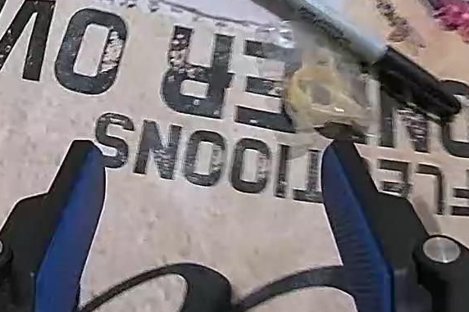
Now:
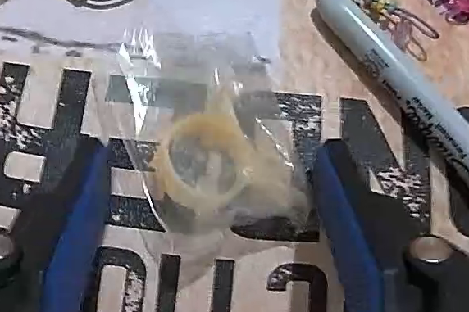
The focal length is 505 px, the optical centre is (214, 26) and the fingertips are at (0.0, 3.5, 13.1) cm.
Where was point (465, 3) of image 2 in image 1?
[453, 18]
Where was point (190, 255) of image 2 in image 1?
[295, 145]
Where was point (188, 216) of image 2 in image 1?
[294, 124]
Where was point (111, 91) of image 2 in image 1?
[247, 49]
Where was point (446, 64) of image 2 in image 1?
[436, 54]
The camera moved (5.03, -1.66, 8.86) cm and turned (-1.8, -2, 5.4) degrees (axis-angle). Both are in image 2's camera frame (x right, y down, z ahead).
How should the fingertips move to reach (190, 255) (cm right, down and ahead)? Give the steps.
Match in image 1: (295, 145)
Lens distortion: too large to triangulate
Estimated depth ≈ 11.3 cm
Right of the camera ≈ -0.6 cm
Down from the camera ≈ 5.5 cm
From the fingertips = (right, down, depth) − fingertips = (-0.6, 5.5, 11.3) − (0.0, 3.5, 13.1) = (-0.6, 2.0, -1.8) cm
Would the fingertips close on that exact spot? maybe
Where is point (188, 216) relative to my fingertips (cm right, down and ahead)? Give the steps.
Match in image 1: (294, 124)
Lens distortion: large, but it mostly cancels out here
Corrected for the turn = (294, 124) rotated by (1.8, 2, -5.4) degrees = (320, 99)
Disparity in x = 320 − 188 = 132 px
Pixels from centre = 320 − 214 = 106 px
Depth = (focal length × move right − pixels from centre × move ahead) ÷ disparity = (505 × 5.03 − 106 × 8.86) ÷ 132 = (2540.15 − 939.16) ÷ 132 = 1600.99 ÷ 132 = 12.1 cm
Right of the camera ≈ -0.6 cm
Down from the camera ≈ 4.8 cm
From the fingertips = (right, down, depth) − fingertips = (-0.6, 4.8, 12.1) − (0.0, 3.5, 13.1) = (-0.6, 1.3, -1.0) cm
Would the fingertips close on that exact spot? maybe
